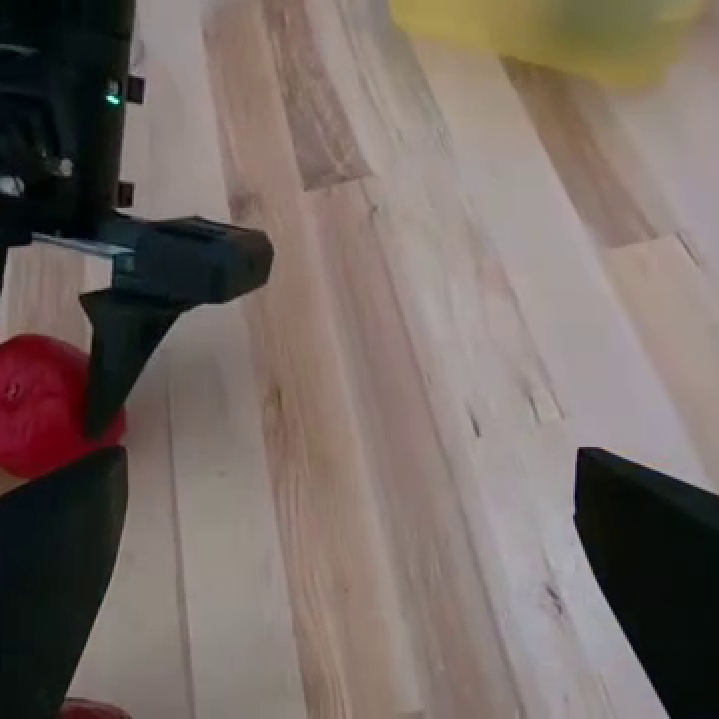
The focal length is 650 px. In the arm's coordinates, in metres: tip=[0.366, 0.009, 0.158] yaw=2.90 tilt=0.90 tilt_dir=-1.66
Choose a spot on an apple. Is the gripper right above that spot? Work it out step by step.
Apple: pixel (28, 406)
Where the gripper would land: (400, 623)
Gap right in the image ~ -0.145 m
Gap up in the image ~ 0.082 m
Image right, in the arm's axes = (cos(yaw), sin(yaw)) = (cos(2.90), sin(2.90)) = (-0.971, 0.239)
Image up, in the arm's axes = (-sin(yaw), cos(yaw)) = (-0.239, -0.971)
Move = gap right * image right + gap up * image up = -0.145 * (-0.971, 0.239) + 0.082 * (-0.239, -0.971) = (0.121, -0.114) m
New position = tip + move = (0.366, 0.009) + (0.121, -0.114) = (0.487, -0.105) m
Length of the move = sqrt(0.121**2 + (-0.114)**2) = 0.166 m
Lined up (within 0.02 m)? 0.166 >= 0.02, so no
